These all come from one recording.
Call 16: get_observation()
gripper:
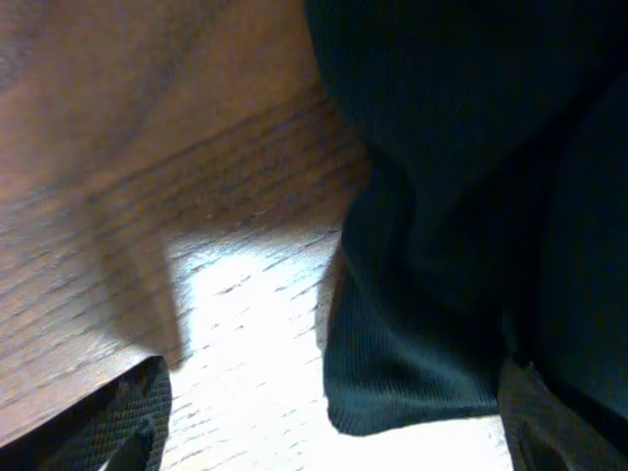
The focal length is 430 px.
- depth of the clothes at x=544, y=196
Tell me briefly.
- Estimated at 8.6 centimeters.
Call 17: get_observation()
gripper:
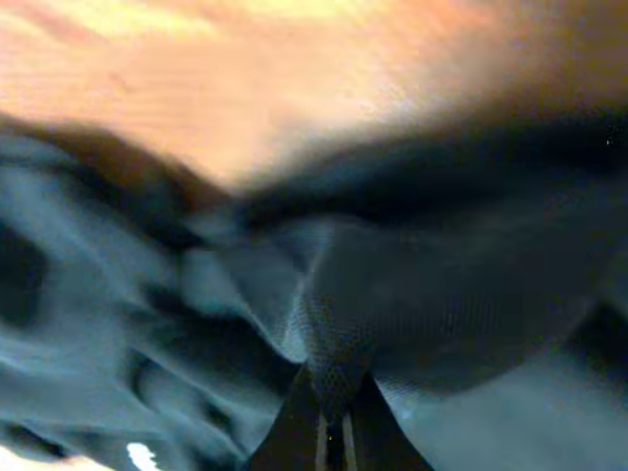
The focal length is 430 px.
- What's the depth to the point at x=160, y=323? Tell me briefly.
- Somewhere near 16.6 centimeters.
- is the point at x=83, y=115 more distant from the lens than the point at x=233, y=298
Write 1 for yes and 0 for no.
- 1
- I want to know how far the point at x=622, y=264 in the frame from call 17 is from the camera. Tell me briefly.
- About 11.9 centimeters from the camera.
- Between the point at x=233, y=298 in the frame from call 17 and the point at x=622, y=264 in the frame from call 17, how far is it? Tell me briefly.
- About 12.5 centimeters, straight-line.
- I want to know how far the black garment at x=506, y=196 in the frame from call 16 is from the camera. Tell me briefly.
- The depth is 8.5 centimeters.
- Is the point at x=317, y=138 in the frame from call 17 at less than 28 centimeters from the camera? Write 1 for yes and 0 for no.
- 1
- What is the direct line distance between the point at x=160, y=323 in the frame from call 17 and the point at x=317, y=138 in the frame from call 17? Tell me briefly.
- approx 9.3 centimeters
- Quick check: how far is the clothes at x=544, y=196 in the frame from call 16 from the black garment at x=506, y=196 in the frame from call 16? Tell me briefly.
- Looks like 0.8 centimeters.
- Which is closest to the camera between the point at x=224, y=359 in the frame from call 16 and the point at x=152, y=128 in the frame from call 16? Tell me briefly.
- the point at x=152, y=128 in the frame from call 16
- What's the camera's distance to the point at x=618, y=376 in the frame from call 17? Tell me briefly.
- 12.4 centimeters.
